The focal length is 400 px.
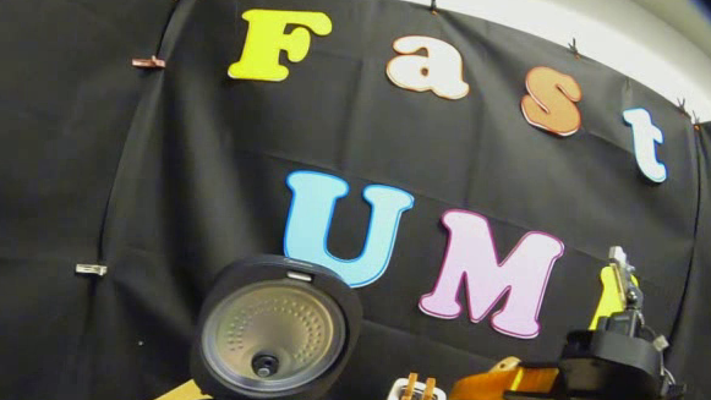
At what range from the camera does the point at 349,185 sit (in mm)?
1056

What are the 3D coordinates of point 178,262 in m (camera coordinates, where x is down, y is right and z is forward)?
(0.202, -0.514, 1.038)

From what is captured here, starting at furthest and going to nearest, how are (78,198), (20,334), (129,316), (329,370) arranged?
(129,316), (78,198), (20,334), (329,370)

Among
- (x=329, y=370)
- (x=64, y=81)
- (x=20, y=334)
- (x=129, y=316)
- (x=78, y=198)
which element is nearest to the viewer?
(x=329, y=370)

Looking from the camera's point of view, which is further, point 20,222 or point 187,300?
point 187,300

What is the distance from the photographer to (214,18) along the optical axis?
1180 millimetres

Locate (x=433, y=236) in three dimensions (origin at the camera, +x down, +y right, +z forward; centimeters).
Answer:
(10.0, 20.9, 102.1)

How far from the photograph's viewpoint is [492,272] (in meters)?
0.995

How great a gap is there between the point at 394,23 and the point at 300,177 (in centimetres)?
66.0

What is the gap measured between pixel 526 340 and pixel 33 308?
52.12 inches

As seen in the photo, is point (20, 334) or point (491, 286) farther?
point (491, 286)

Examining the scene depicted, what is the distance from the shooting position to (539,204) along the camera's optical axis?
101.9cm

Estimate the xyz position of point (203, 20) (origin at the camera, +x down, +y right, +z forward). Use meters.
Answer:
(-0.744, -0.453, 1.181)

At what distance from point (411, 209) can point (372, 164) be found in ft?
0.556

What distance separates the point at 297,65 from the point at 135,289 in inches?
36.01

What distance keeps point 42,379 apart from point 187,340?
0.457 metres

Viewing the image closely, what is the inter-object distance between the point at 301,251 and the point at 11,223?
74.7cm

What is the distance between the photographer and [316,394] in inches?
20.87

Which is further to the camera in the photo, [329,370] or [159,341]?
[159,341]

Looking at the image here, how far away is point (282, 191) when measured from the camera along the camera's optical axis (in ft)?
3.486

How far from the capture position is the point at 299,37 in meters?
1.145

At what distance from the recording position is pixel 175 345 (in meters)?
0.968

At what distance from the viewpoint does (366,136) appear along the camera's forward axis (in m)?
1.082
